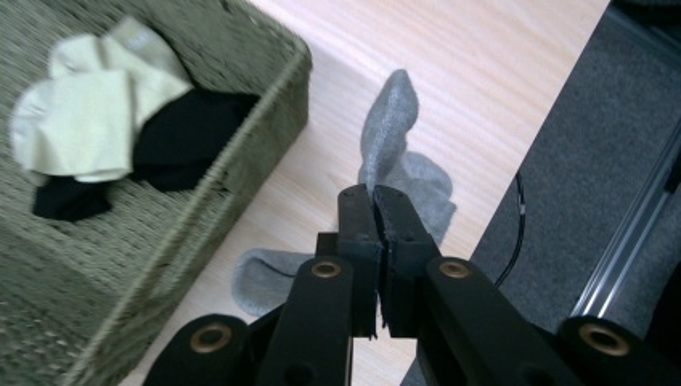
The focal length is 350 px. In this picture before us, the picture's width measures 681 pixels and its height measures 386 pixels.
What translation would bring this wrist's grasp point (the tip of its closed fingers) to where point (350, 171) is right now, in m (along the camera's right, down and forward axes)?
(0.001, -0.025, 0.194)

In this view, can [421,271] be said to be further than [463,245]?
No

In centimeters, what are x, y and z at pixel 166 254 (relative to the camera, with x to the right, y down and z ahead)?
(-9.0, 3.2, 18.0)

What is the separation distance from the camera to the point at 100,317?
27.8 cm

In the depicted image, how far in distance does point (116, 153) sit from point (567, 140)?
3.749 feet

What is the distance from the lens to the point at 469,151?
315 mm

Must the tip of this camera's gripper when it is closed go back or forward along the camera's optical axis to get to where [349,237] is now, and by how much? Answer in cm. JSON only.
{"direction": "back", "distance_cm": 3.2}

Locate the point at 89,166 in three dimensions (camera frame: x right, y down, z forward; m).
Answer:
(-0.185, -0.019, 0.255)

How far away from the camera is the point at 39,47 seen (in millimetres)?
292

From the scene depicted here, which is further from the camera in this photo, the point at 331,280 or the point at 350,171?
the point at 350,171

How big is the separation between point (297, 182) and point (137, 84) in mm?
146

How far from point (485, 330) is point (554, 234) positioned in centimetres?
112.4

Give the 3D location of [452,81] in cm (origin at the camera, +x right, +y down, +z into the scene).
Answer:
(10.3, -10.2, 31.9)

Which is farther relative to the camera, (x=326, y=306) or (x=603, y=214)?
(x=603, y=214)

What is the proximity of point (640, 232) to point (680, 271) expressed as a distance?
134 mm

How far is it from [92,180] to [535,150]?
1075 millimetres

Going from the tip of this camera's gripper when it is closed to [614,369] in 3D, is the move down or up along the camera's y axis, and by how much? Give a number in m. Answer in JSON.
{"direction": "down", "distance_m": 0.019}

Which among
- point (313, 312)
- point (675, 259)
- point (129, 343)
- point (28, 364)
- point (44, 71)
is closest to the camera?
point (313, 312)

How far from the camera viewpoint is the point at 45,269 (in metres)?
0.278

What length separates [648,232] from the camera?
1017 mm

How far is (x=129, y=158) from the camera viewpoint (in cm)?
25.2

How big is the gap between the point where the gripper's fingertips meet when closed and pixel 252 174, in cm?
14.8

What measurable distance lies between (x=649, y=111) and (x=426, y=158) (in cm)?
115.3

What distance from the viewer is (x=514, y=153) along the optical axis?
12.52 inches

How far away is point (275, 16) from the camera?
1.025 ft

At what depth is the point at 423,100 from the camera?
1.036 ft

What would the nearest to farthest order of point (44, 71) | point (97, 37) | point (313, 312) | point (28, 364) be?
point (313, 312), point (28, 364), point (97, 37), point (44, 71)
